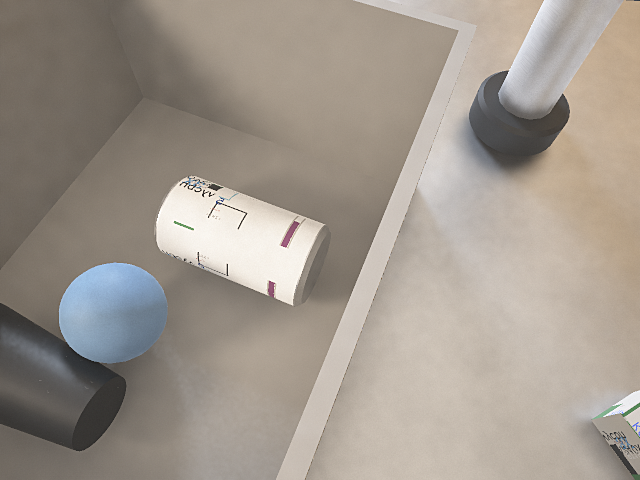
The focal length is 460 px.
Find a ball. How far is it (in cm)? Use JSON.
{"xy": [113, 313], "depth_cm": 27.7}
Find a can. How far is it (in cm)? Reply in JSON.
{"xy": [242, 239], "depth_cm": 32.1}
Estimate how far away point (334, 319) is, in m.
0.36
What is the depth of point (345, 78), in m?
0.34
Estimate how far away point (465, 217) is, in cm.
41.3
